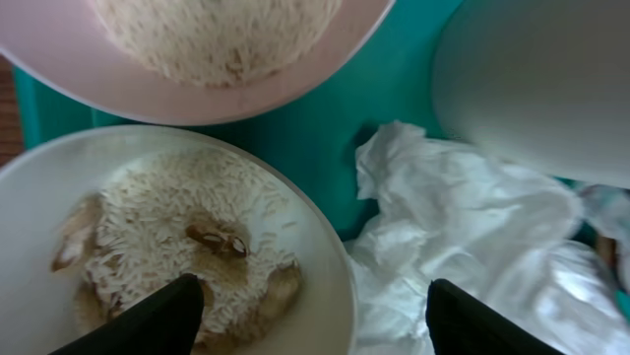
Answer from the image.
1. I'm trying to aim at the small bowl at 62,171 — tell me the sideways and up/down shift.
8.4 centimetres left / 2.8 centimetres up
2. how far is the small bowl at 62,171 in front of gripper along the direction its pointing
2.5 centimetres
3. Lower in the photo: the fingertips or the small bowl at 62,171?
the fingertips
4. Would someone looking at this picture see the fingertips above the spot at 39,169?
no
